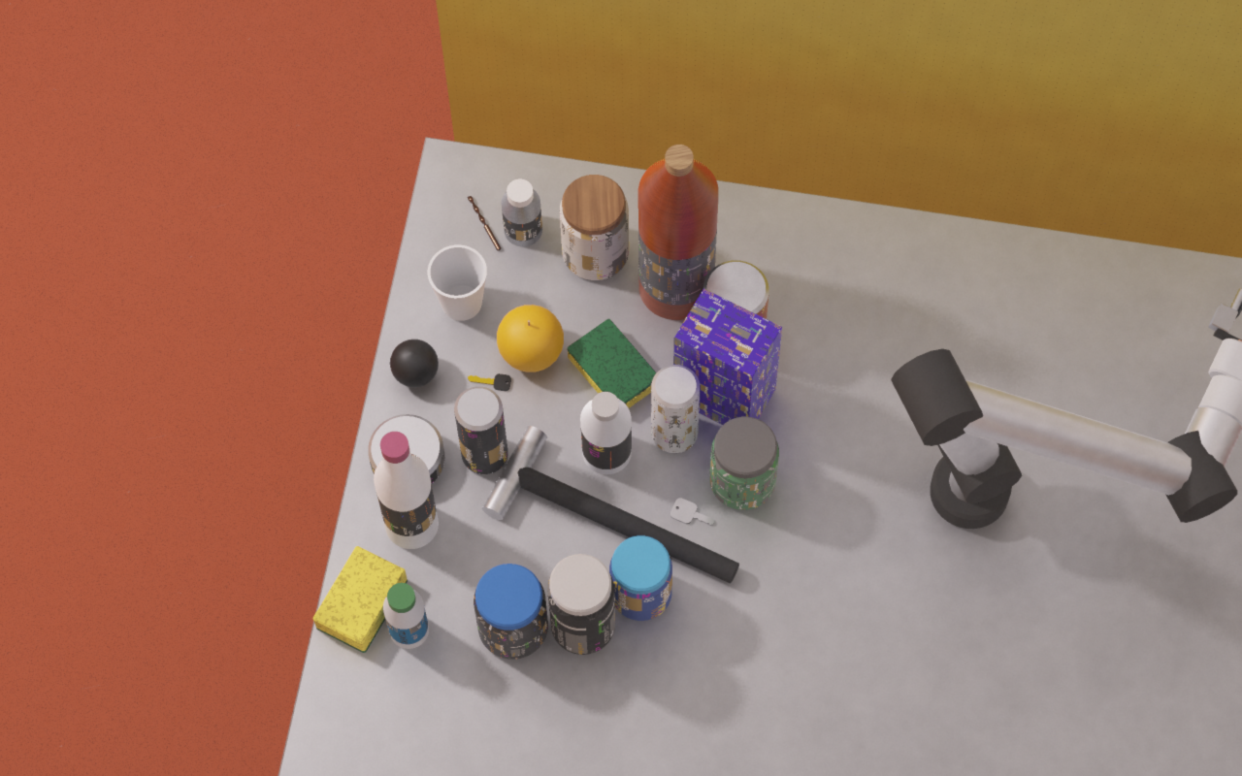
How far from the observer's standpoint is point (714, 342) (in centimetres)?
294.3

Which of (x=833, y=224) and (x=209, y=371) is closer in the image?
(x=833, y=224)

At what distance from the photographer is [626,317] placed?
10.313ft

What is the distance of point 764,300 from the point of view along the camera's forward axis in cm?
303.0

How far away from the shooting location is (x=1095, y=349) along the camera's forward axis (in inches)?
122.89

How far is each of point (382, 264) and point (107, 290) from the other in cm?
40.1

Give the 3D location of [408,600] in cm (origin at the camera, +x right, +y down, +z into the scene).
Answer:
(-22.6, 22.7, 288.6)

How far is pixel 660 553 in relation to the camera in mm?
2920

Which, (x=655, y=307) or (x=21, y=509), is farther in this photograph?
(x=21, y=509)

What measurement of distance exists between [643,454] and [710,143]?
1.745ft

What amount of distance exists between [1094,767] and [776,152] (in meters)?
0.92

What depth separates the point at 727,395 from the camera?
3.00 metres

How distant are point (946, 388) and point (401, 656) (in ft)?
2.28

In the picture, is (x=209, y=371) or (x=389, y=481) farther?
(x=209, y=371)

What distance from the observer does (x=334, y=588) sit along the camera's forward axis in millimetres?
2974

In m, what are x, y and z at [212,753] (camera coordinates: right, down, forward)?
(-0.550, 0.492, 3.648)

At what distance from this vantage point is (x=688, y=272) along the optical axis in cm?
303.1
